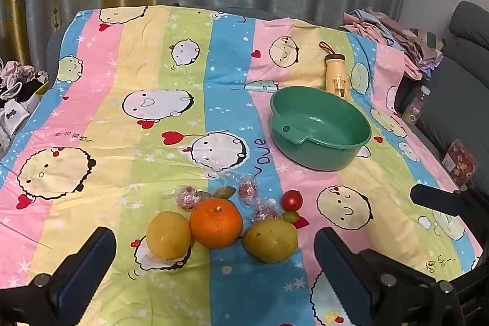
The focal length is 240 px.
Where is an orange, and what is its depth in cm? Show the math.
Location: (216, 223)
Endpoints: (208, 198), (224, 247)
Apparent size = sqrt((224 - 208)**2 + (247 - 198)**2) = 52 px
Real size ~ 6.2 cm
Depth = focal length * real size / apparent size = 240 * 6.2 / 52 = 28.6 cm
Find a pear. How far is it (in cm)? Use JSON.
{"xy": [270, 240], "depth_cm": 24.9}
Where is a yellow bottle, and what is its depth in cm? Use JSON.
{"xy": [336, 77], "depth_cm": 58.6}
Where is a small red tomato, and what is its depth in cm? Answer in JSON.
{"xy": [292, 199], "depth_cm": 32.6}
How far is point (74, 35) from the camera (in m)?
0.509
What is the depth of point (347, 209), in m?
0.338
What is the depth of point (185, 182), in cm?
36.0
